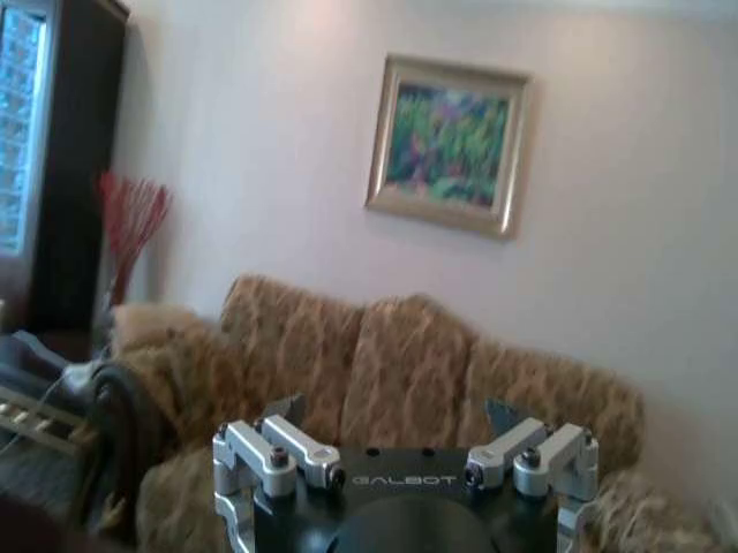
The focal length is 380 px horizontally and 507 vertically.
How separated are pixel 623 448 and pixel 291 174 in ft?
6.473

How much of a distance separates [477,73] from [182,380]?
182.0cm

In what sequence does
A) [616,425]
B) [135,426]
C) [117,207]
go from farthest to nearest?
[117,207] > [616,425] > [135,426]

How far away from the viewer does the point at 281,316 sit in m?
1.912

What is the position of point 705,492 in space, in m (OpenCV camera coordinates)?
(1.592, 0.755, 1.757)

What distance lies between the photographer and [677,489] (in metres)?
1.773

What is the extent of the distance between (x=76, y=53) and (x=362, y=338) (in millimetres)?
2137

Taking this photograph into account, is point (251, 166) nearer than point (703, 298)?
No

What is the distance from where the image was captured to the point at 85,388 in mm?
1501

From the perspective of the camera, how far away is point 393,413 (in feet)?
5.689

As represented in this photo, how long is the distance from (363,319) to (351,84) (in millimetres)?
1053

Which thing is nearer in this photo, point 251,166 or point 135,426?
point 135,426

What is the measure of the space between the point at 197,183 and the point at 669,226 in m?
2.665

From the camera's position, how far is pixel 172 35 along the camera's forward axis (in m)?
2.465

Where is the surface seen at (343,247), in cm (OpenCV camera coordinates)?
(-16.3, -15.1, 217.2)

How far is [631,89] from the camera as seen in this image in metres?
1.872

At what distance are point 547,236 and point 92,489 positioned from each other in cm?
227.3

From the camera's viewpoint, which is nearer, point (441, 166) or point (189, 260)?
point (441, 166)

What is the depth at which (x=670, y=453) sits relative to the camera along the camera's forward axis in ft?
5.884

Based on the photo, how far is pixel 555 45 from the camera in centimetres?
195.0

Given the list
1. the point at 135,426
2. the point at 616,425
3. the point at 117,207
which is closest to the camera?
the point at 135,426

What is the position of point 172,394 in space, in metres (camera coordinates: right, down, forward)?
(-0.777, 0.332, 1.453)

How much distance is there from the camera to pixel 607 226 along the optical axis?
188.6 cm
